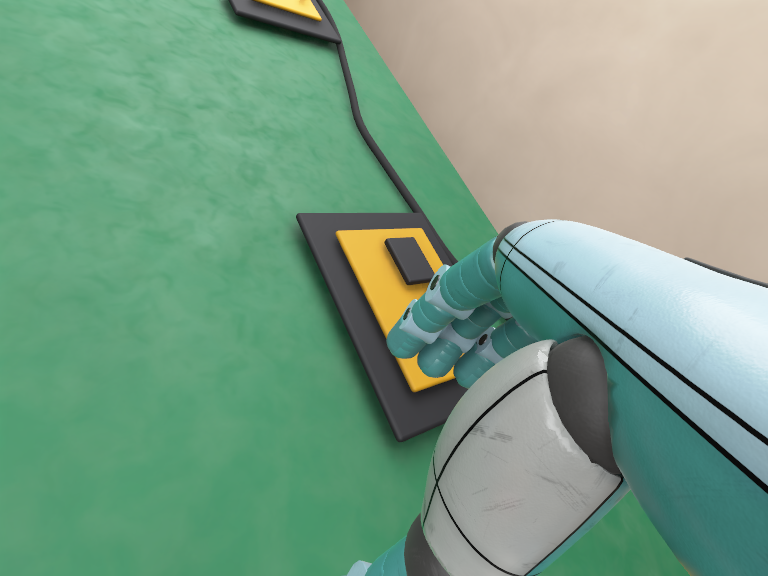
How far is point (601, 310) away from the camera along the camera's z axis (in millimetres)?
84

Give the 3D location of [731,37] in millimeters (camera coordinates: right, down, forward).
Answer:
(887, -640, 1129)

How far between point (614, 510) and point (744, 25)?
4.091 feet

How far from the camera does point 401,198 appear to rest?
72.0cm

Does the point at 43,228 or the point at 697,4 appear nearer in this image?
the point at 43,228

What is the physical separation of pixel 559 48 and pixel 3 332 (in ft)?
5.430

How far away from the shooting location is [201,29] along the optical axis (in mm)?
711

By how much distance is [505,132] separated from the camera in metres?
1.663

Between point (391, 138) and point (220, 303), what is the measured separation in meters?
0.499

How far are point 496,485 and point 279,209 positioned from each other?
0.526 meters

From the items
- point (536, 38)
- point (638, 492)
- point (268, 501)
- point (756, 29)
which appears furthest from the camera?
point (536, 38)

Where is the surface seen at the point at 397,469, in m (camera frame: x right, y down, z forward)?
(0.014, 0.182, 0.444)

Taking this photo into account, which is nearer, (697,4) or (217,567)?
(217,567)

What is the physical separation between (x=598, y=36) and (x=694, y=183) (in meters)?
0.550

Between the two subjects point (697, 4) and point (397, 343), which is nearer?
point (397, 343)

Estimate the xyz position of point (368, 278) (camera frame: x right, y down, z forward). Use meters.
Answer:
(-0.019, -0.011, 0.528)

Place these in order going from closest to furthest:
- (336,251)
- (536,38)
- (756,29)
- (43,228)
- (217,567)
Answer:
1. (217,567)
2. (43,228)
3. (336,251)
4. (756,29)
5. (536,38)

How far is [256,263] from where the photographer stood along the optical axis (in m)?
0.502

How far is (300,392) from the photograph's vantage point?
0.439 m

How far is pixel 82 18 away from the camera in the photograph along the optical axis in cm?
58.9

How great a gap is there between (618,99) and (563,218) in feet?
1.282

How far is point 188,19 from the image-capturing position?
709 mm

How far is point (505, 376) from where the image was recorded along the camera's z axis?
9.0 centimetres
